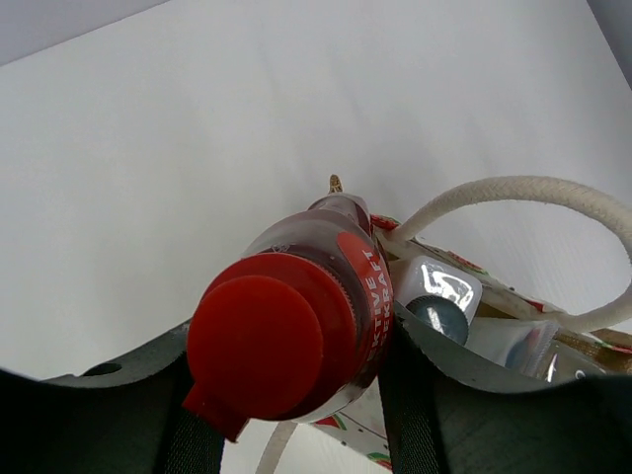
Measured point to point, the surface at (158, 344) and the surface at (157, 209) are 14 in apart.
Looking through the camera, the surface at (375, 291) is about 4 in away.
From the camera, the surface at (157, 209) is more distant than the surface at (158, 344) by 12 in.
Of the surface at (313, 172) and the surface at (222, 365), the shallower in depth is the surface at (222, 365).
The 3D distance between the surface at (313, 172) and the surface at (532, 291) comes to 10 in.
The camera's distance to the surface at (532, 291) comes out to 15 in.
